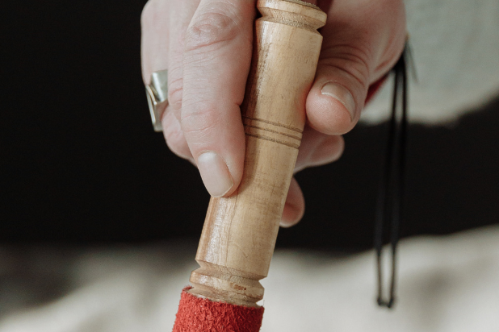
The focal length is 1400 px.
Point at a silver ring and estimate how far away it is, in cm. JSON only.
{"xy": [157, 98], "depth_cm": 48.4}
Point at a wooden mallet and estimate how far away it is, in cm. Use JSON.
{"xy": [227, 280], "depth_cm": 42.5}
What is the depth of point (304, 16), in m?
0.413
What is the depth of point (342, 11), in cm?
47.5
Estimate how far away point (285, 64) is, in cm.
41.7
